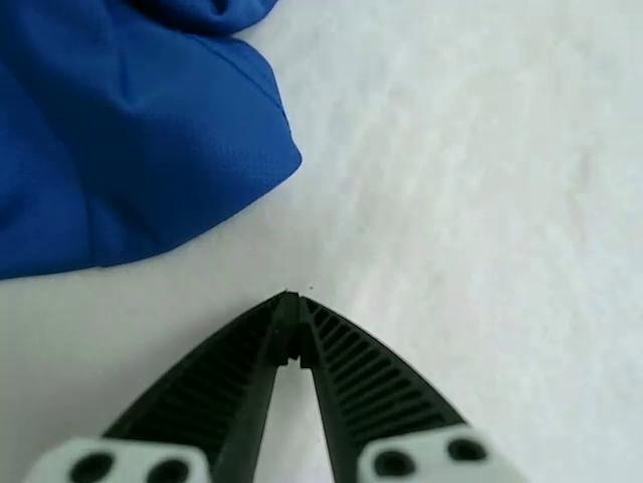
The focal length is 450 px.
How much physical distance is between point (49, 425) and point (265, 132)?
0.116m

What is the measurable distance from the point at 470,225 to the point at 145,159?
0.302ft

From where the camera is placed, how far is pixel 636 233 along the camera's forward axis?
0.417ft

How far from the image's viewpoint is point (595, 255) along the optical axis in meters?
0.128

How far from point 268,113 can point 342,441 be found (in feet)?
0.276

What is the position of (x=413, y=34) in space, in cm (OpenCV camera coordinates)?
(2.8, -6.3, 13.9)

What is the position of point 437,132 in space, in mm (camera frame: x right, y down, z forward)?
(35, -32, 136)

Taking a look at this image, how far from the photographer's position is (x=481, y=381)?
0.130 metres

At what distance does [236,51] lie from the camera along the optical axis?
0.418 ft

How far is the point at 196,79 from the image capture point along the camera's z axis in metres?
0.114

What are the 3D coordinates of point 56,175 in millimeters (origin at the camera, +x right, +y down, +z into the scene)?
(-77, -19, 134)

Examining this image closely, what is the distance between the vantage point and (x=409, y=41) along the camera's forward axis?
0.139 metres

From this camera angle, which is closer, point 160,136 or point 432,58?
point 160,136

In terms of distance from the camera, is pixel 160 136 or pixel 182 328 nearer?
pixel 160 136

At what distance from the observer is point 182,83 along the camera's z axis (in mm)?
113

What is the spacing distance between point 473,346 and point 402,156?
59mm

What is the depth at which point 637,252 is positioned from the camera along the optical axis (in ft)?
0.416

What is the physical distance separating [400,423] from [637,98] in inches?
4.56

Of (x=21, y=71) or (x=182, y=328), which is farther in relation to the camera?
(x=182, y=328)

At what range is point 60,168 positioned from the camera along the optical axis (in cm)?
13.3

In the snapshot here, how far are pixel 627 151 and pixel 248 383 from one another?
12.1cm
